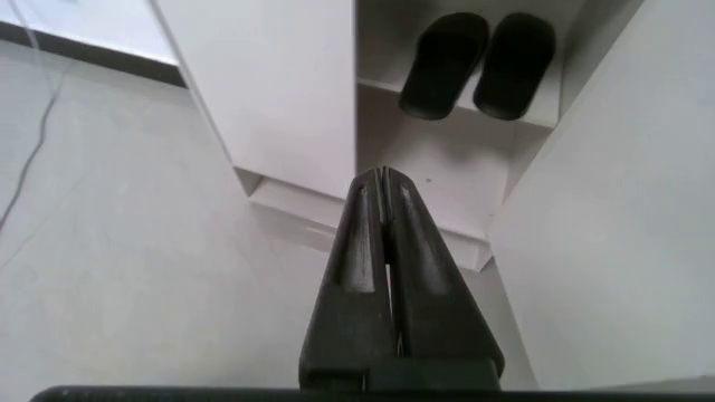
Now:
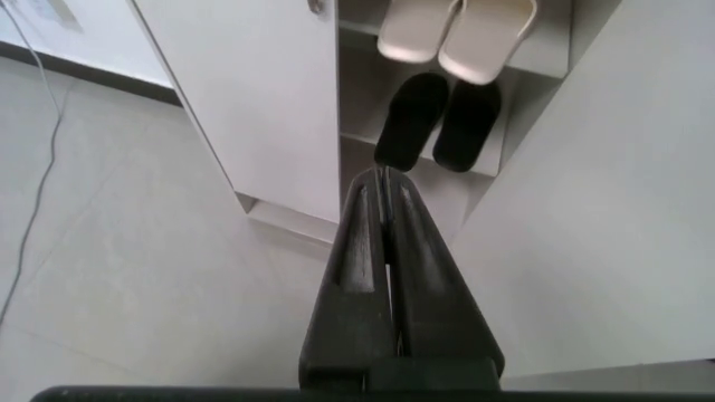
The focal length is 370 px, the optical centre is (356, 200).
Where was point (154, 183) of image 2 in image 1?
[148, 166]
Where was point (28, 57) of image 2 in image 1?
[23, 37]
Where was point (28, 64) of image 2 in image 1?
[22, 45]
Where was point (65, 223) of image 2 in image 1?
[48, 209]
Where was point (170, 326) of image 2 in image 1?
[156, 325]
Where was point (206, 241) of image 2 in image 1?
[202, 229]
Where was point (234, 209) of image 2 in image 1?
[234, 191]
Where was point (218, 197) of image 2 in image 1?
[218, 180]
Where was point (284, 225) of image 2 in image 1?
[291, 210]
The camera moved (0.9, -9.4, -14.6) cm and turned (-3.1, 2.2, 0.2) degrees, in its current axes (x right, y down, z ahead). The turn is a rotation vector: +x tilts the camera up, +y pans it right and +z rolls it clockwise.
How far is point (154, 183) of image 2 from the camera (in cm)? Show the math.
In image 1: (148, 166)
Lens distortion: small
Without the rotation = (148, 166) rotated by (3.1, -2.2, -0.2) degrees = (127, 145)
Parallax in y = 145 − 183 = -38 px
Pixels from centre = 145 − 200 = -55 px
Depth = (focal length × move down − pixels from centre × move ahead) / parallax = (370 × (-9.4) − (-55) × (-14.6)) / (-38) = (-3478 − 803) / (-38) = -4281 / (-38) = 112.7 cm
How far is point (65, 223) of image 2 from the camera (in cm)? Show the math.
In image 1: (48, 209)
Lens distortion: small
Without the rotation = (48, 209) rotated by (3.1, -2.2, -0.2) degrees = (23, 190)
Parallax in x = 23 − 65 = -42 px
Pixels from centre = 23 − 356 = -333 px
Depth = (focal length × move right − pixels from centre × move ahead) / parallax = (370 × 0.9 − (-333) × (-14.6)) / (-42) = (333 − 4861.8) / (-42) = -4528.8 / (-42) = 107.8 cm
